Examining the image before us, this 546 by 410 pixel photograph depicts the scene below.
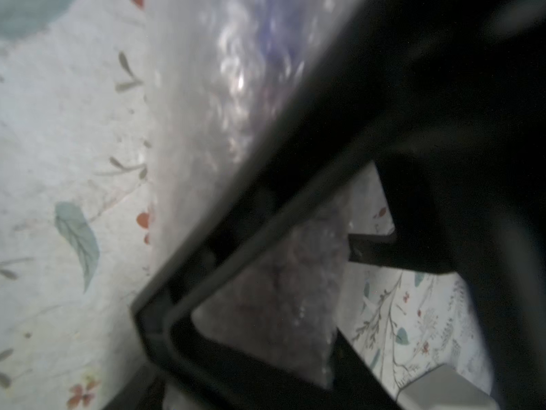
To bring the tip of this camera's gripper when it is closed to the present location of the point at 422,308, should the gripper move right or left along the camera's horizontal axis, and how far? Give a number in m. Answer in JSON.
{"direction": "right", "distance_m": 0.156}

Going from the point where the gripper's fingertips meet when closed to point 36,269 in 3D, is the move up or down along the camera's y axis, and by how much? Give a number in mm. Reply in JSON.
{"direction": "up", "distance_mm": 29}

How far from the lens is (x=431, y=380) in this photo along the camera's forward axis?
0.278 m

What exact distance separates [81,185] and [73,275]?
30mm

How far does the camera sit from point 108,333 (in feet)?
0.279

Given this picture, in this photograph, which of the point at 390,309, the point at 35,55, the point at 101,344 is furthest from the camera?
the point at 390,309

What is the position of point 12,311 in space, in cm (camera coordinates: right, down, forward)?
(-8.4, 3.2, 6.8)

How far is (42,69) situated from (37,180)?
0.104 feet

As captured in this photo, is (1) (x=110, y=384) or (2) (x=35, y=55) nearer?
(2) (x=35, y=55)

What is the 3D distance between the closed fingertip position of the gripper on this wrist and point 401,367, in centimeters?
22.0

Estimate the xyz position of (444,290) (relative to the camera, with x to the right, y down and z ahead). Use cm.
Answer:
(18.7, 8.8, 27.1)

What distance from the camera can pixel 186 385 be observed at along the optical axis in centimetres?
6.9

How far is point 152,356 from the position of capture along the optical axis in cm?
7.4

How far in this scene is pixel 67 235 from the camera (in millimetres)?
73

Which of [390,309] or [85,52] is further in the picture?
[390,309]

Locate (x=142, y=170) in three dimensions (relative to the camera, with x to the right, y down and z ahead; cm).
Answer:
(-4.9, -1.2, 8.3)

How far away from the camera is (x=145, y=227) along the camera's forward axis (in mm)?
87

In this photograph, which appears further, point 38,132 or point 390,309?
point 390,309

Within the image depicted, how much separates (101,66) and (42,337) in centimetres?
8.8

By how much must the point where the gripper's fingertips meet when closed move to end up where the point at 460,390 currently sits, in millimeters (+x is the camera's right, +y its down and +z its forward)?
(212, 141, 178)

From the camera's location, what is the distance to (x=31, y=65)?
0.204 feet

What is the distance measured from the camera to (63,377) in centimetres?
7.9

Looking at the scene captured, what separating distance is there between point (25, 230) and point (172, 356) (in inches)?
2.34

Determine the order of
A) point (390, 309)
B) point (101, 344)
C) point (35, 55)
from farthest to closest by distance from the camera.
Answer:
point (390, 309) → point (101, 344) → point (35, 55)

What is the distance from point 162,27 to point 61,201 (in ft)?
0.221

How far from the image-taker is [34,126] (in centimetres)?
6.5
